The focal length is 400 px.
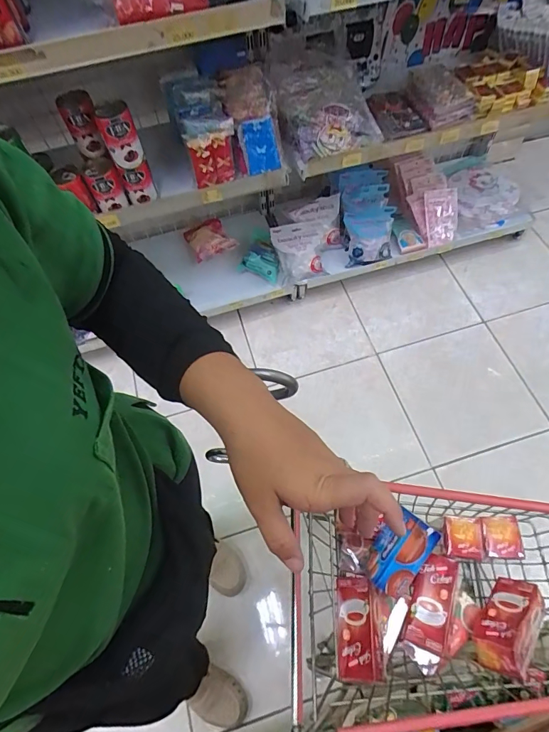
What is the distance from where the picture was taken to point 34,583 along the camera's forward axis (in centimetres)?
21.3

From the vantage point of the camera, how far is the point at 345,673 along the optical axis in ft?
2.065

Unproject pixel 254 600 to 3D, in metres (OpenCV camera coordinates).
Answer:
(-0.050, 0.603, 1.037)

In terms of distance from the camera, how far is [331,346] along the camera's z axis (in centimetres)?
137.5

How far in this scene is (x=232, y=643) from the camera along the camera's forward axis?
1001 mm

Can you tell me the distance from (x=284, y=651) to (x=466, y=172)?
1.744 metres

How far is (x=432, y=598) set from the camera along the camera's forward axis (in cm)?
65.8

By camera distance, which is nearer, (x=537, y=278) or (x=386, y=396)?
(x=386, y=396)

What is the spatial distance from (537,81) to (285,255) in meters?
0.844

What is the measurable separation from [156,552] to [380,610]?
0.489m

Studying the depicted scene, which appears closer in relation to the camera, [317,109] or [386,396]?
[317,109]

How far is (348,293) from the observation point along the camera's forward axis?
4.827 feet

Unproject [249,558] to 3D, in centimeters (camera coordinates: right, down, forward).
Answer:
(-6.5, 51.3, 107.7)

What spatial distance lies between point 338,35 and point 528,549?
126.5 centimetres

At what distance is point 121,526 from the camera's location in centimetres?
28.0

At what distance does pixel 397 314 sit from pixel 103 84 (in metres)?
1.105

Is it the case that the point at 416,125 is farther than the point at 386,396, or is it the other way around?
the point at 386,396

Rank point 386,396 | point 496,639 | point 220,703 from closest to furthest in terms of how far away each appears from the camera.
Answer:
point 496,639, point 220,703, point 386,396

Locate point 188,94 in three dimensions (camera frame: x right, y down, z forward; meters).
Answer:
(-0.222, -0.702, 1.045)

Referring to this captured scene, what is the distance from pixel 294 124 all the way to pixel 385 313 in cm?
67.2

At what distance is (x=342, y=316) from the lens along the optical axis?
1.433 meters

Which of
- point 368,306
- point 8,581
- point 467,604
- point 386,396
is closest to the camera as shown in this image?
point 8,581

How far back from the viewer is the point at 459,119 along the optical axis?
43.13 inches
